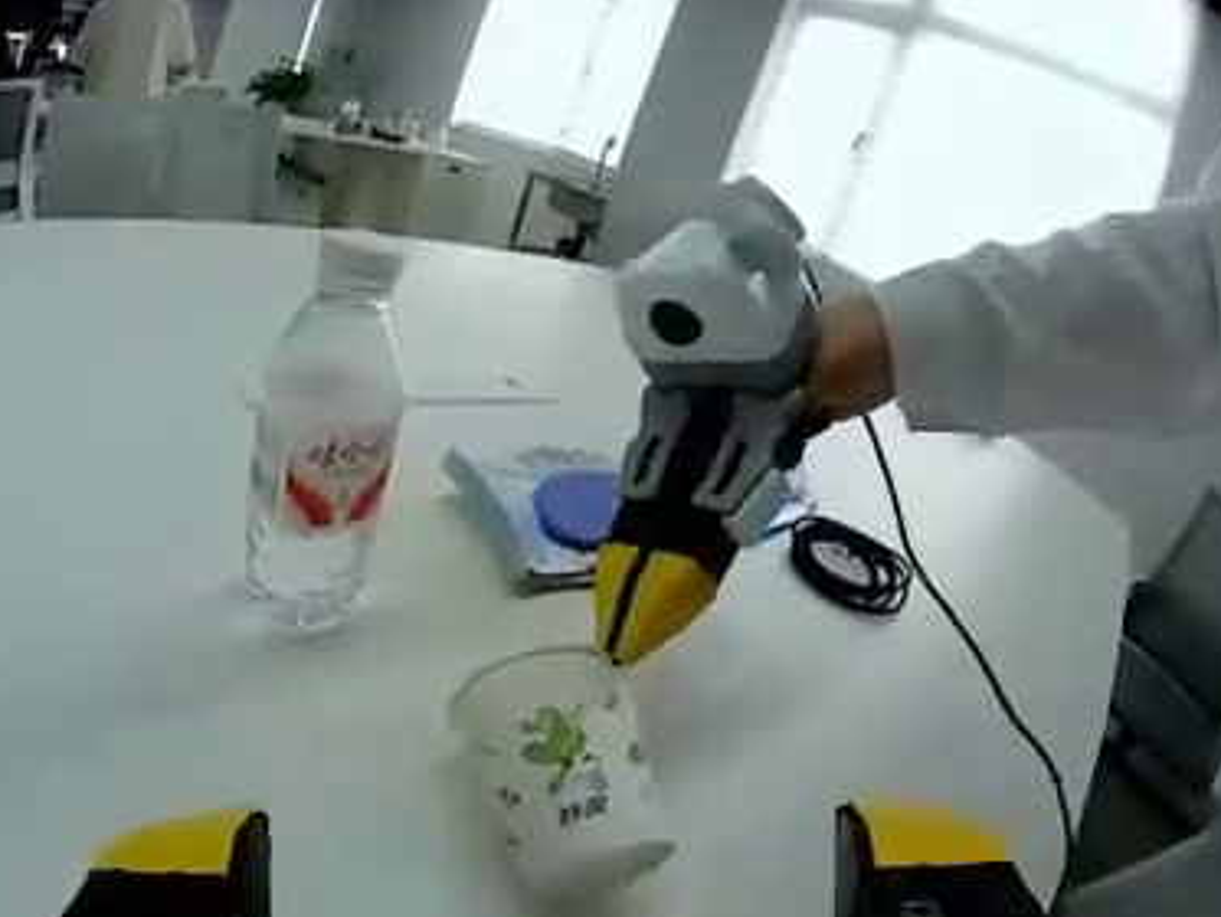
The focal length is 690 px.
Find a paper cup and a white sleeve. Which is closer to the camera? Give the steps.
Paper cup: at (545, 718), depth ~ 22.8 cm
White sleeve: at (1026, 358), depth ~ 26.5 cm
Depths: 22.8 < 26.5
Closer: paper cup
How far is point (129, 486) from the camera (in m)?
0.341
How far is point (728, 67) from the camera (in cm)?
258.3
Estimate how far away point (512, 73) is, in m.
3.711
